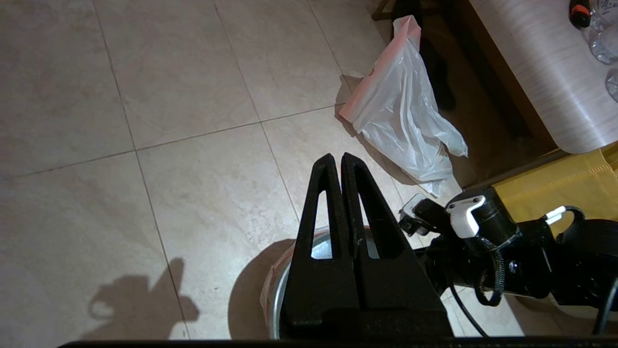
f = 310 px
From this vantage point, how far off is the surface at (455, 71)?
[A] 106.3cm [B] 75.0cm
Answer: A
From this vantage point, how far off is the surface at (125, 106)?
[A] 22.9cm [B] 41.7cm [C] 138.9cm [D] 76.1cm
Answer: D
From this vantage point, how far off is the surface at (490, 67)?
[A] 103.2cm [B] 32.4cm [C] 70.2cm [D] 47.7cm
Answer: A
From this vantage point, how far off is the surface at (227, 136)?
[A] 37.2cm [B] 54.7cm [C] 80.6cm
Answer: C
